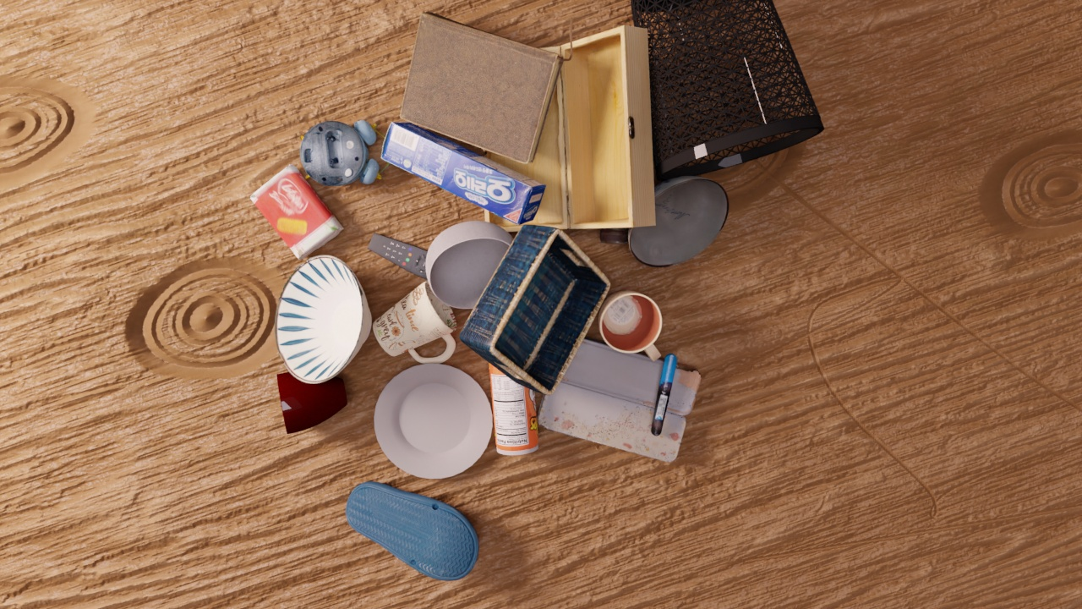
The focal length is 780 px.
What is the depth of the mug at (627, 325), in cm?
109.3
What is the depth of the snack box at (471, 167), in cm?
104.7
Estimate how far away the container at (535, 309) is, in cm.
104.0
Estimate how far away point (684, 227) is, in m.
1.056
